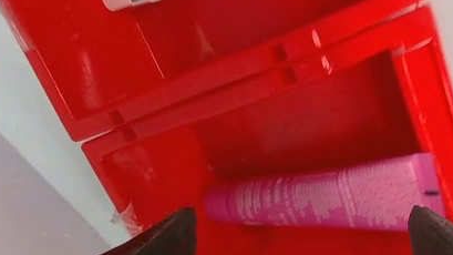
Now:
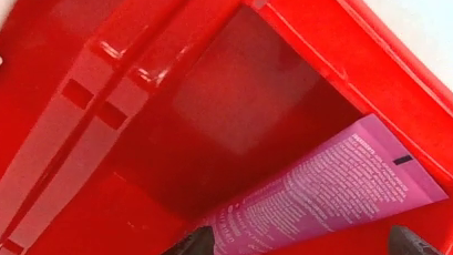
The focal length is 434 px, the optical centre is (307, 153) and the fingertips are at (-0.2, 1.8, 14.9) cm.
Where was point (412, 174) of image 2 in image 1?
[433, 206]
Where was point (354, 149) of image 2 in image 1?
[404, 172]
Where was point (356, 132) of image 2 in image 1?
[411, 160]
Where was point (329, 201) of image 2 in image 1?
[363, 203]
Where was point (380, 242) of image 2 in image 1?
[386, 247]
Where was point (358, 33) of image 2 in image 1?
[443, 99]
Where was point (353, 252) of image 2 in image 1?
[362, 248]
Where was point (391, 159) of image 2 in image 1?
[424, 189]
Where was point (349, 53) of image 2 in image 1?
[433, 108]
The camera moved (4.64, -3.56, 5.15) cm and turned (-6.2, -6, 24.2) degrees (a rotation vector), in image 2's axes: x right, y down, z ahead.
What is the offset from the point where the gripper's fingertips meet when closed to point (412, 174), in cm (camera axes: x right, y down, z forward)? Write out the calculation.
Same point in image 1: (433, 206)
Lens distortion: small
Without the rotation = (433, 206) rotated by (6.2, 6, -24.2) degrees = (484, 93)
Disparity in y = 93 − 174 = -81 px
Pixels from centre = 93 − 153 = -60 px
Depth = (focal length × move down − pixels from centre × move ahead) ÷ disparity = (434 × (-3.56) − (-60) × 5.15) ÷ (-81) = (-1545.04 − (-309)) ÷ (-81) = -1236.04 ÷ (-81) = 15.3 cm
Right of the camera = (x − centre x) × depth ÷ focal length = (412 − 307) × 15.3 ÷ 434 = 3.7 cm
Down from the camera = (y − centre y) × depth ÷ focal length = (174 − 153) × 15.3 ÷ 434 = 0.7 cm
Offset = (right, down, depth) − fingertips = (3.7, 0.7, 15.3) − (-0.2, 1.8, 14.9) = (3.9, -1.1, 0.4) cm
Between the fingers? maybe
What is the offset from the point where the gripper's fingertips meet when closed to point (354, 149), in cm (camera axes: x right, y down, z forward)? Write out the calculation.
Same point in image 1: (404, 172)
Lens distortion: small
Without the rotation = (404, 172) rotated by (6.2, 6, -24.2) degrees = (442, 74)
Disparity in x = 442 − 354 = 88 px
Pixels from centre = 442 − 307 = 135 px
Depth = (focal length × move right − pixels from centre × move ahead) ÷ disparity = (434 × 4.64 − 135 × 5.15) ÷ 88 = (2013.76 − 695.25) ÷ 88 = 1318.51 ÷ 88 = 15.0 cm
Right of the camera = (x − centre x) × depth ÷ focal length = (354 − 307) × 15.0 ÷ 434 = 1.6 cm
Down from the camera = (y − centre y) × depth ÷ focal length = (149 − 153) × 15.0 ÷ 434 = -0.1 cm
Offset = (right, down, depth) − fingertips = (1.6, -0.1, 15.0) − (-0.2, 1.8, 14.9) = (1.8, -1.9, 0.1) cm
Between the fingers? no
